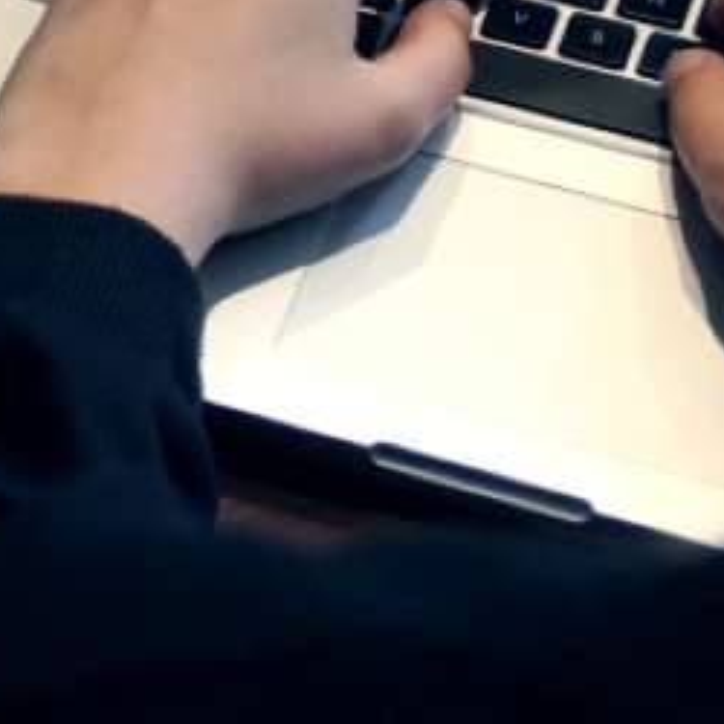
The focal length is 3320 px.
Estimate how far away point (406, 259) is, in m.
0.773
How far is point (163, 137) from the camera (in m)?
0.748
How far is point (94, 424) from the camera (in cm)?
65.9
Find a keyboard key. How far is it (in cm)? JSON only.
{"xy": [569, 91], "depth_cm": 80.9}
